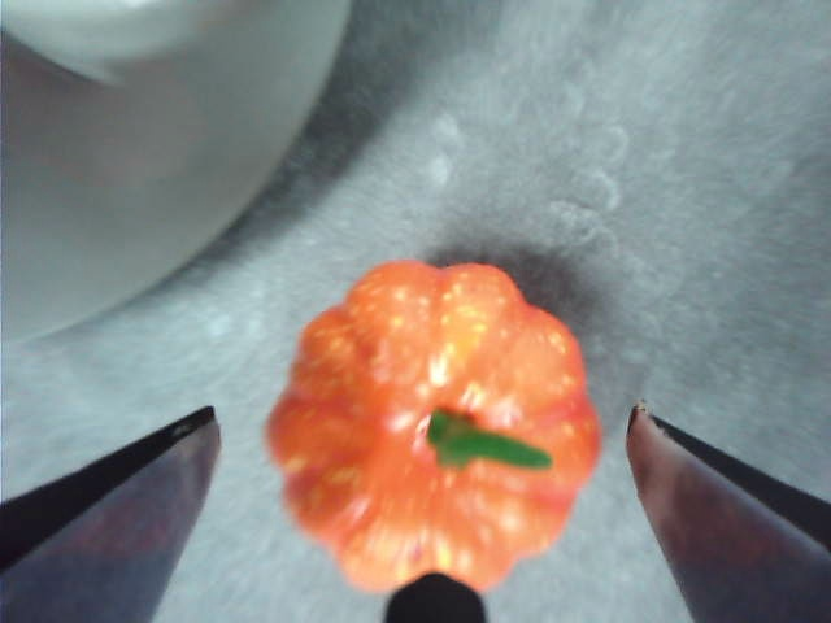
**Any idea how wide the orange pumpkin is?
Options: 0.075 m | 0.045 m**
0.075 m

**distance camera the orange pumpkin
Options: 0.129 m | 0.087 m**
0.129 m

